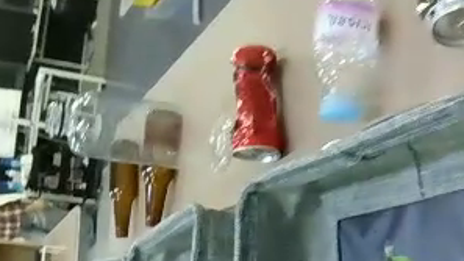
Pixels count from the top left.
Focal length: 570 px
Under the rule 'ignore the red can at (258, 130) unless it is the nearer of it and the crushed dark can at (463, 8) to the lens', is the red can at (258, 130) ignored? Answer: yes
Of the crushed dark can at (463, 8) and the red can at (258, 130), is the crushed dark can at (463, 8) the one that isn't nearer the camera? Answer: no
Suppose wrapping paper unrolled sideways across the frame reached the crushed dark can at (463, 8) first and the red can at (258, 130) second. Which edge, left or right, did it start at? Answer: right
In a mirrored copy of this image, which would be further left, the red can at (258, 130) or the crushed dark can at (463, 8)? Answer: the crushed dark can
